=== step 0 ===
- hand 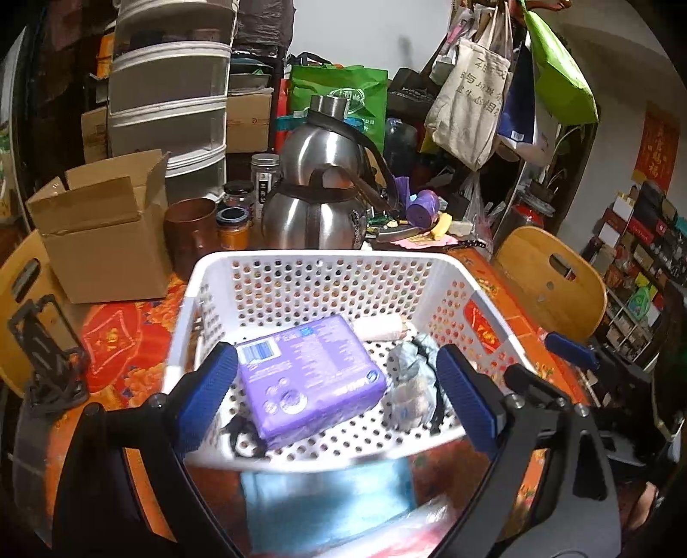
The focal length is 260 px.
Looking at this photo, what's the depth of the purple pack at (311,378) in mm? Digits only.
207

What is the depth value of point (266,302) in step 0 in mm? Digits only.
302

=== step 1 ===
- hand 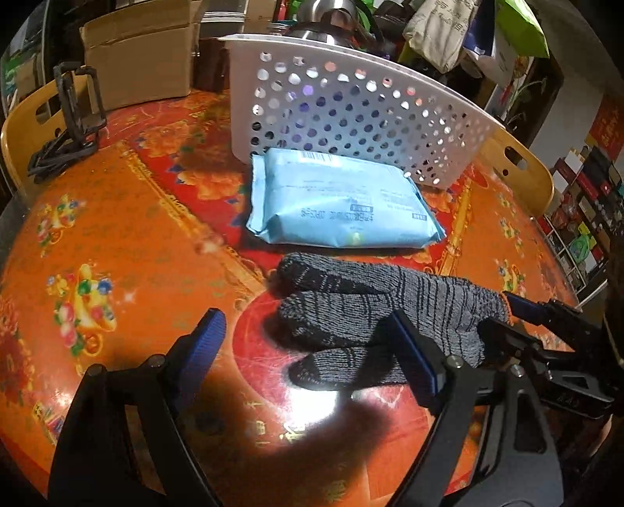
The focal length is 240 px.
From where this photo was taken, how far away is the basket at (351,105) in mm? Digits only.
161

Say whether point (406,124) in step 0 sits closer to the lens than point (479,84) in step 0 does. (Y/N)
N

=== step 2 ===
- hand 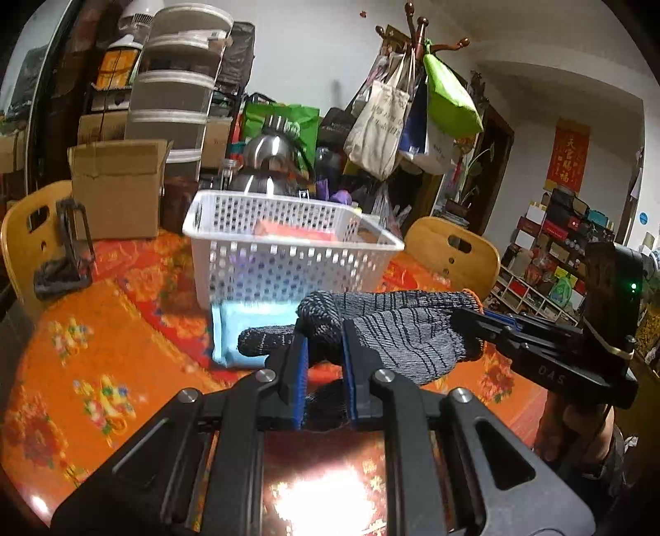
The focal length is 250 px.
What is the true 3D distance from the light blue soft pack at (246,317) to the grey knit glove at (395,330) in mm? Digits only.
186

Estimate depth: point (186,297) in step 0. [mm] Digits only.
198

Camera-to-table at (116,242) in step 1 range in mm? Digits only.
140

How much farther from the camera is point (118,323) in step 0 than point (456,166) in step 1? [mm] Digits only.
57

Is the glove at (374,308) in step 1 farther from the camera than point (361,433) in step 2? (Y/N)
N

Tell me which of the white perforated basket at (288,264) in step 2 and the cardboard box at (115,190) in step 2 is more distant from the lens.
cardboard box

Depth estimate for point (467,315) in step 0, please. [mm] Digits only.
278

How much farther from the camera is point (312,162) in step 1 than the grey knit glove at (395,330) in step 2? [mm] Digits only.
28

